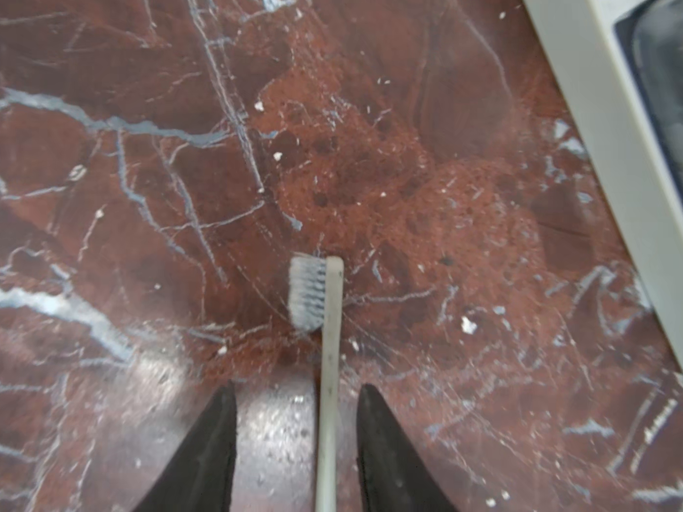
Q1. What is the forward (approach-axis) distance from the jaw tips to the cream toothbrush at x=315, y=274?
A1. Approx. 1.1 in.

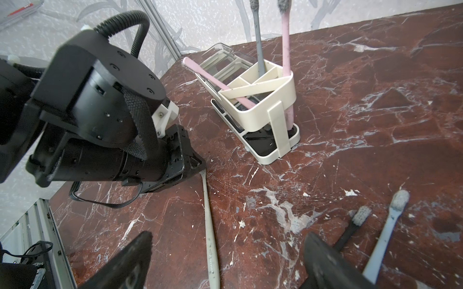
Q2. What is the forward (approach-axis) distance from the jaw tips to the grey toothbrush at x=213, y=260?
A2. Approx. 2.6 in.

